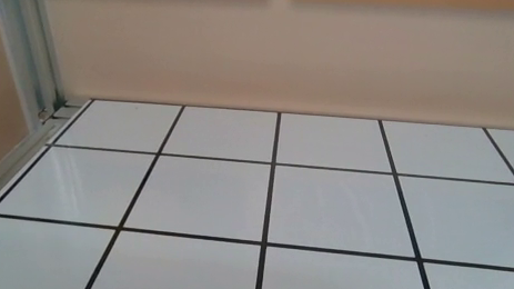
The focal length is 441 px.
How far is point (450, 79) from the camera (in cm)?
44.2
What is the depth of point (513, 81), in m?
0.434
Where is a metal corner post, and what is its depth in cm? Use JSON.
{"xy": [16, 24], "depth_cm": 44.0}
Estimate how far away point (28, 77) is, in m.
0.470
